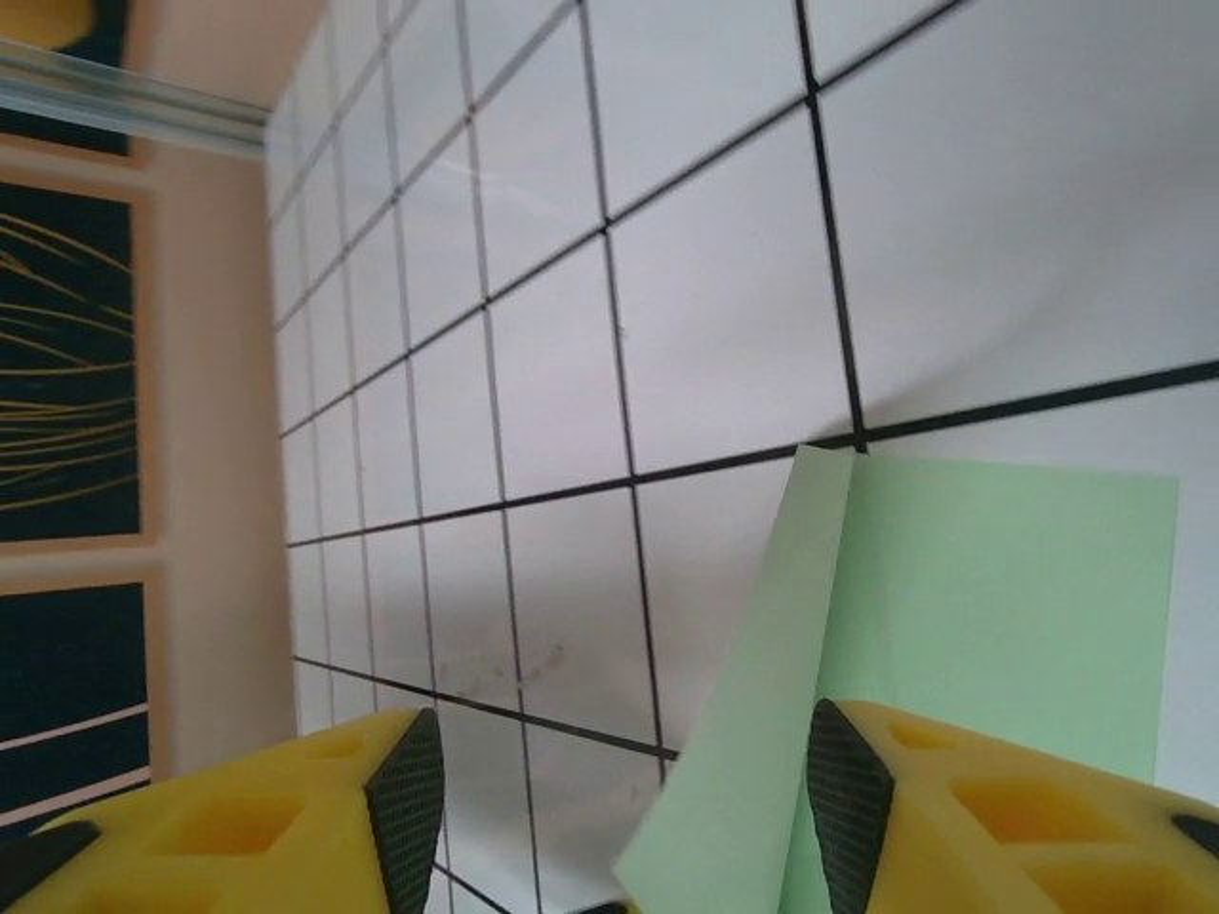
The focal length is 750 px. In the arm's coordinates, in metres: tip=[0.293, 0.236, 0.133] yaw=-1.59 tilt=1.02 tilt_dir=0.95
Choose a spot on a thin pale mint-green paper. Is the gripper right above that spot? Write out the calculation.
Thin pale mint-green paper: at (1000, 595)
Where the gripper would land: (1066, 626)
Offset right in the picture ≈ -0.014 m
Offset up in the picture ≈ 0.006 m
Picture right, in the arm's axes = (cos(yaw), sin(yaw)) = (cos(-1.59), sin(-1.59)) = (-0.019, -1.000)
Picture up, in the arm's axes = (-sin(yaw), cos(yaw)) = (1.000, -0.019)
Move = offset right × picture right + offset up × picture up = -0.014 × (-0.019, -1.000) + 0.006 × (1.000, -0.019) = (0.006, 0.014) m
New position = tip + move = (0.293, 0.236) + (0.006, 0.014) = (0.299, 0.250) m
Length of the move = √(0.006² + 0.014²) = 0.015 m
Lined up (within 0.02 m)? 0.015 < 0.02, so yes
